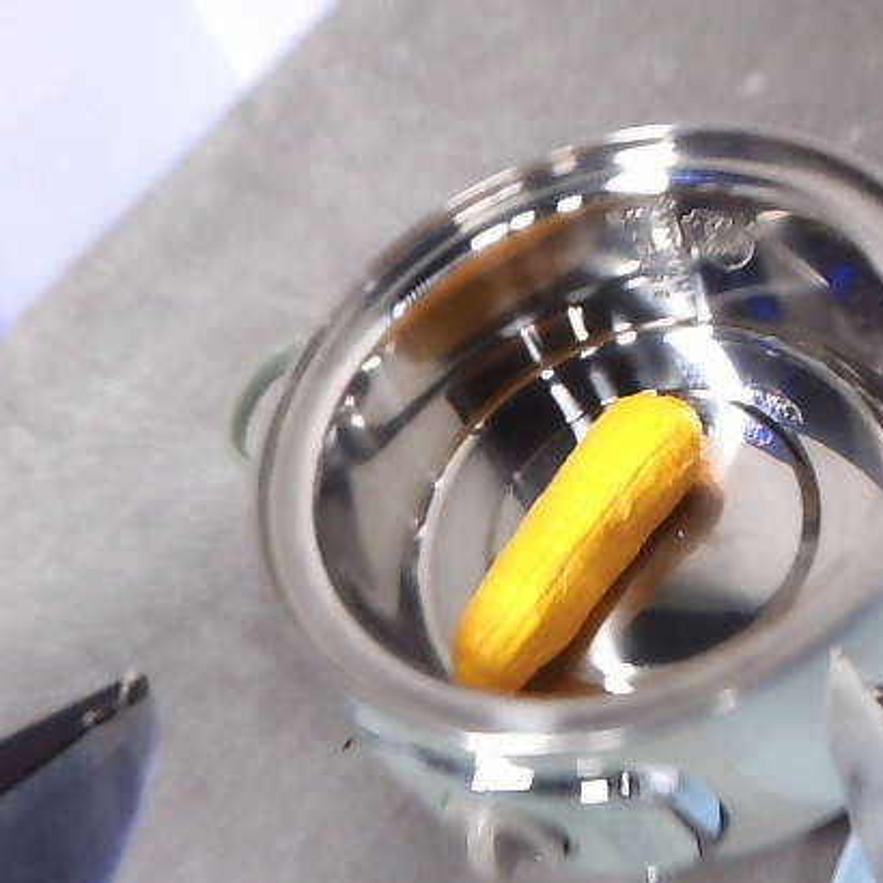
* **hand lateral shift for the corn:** right 2.8 cm
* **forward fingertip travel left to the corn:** 19.9 cm
